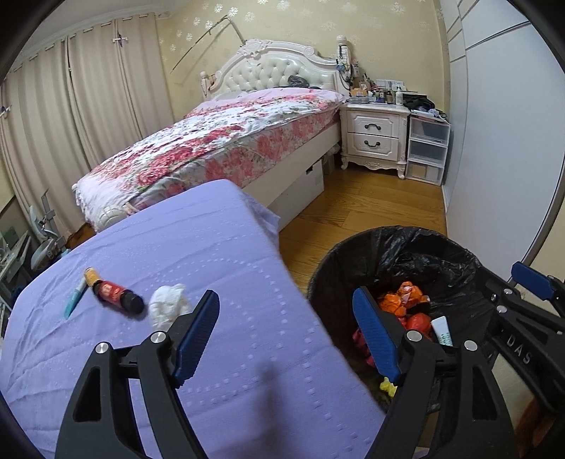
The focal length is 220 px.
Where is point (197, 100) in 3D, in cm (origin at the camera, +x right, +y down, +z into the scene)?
(-125.5, -194.0, 244.7)

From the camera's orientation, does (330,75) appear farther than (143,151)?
Yes

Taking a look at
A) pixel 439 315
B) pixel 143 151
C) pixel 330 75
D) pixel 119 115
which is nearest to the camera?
pixel 439 315

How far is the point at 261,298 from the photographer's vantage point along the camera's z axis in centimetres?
17.1

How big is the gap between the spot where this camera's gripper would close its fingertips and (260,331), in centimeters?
4.3

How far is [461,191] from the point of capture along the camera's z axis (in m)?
0.81

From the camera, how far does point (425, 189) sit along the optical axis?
53.63 inches

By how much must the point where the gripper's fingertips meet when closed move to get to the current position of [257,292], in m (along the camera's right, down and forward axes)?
(-0.023, 0.011, 0.045)

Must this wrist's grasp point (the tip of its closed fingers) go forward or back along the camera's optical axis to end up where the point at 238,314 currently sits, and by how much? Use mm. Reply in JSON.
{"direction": "forward", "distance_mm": 32}

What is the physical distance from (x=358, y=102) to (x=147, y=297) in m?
1.78

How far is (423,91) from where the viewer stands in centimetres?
124.4

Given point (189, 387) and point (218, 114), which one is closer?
point (189, 387)

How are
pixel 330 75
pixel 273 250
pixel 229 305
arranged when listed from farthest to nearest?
pixel 330 75 > pixel 273 250 > pixel 229 305

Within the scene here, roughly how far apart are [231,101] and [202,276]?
2.08 meters

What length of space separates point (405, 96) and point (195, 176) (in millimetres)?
1637

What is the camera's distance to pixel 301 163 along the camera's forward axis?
117.2cm

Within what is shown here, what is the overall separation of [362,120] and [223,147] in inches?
46.13

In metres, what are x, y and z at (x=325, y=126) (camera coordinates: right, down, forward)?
(0.273, -0.755, 1.324)

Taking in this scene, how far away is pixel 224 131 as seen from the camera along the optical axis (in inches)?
29.49

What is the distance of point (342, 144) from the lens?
157.7cm

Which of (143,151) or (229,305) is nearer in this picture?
(229,305)

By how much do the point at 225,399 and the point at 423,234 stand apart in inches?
13.14

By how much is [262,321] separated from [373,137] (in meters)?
1.64

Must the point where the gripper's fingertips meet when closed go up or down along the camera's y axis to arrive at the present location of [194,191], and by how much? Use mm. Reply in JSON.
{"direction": "up", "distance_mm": 117}

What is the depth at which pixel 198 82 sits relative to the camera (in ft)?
7.32

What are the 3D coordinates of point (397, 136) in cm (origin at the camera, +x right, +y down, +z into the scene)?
(82.0, -73.6, 131.1)

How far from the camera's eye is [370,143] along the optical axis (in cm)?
144.8
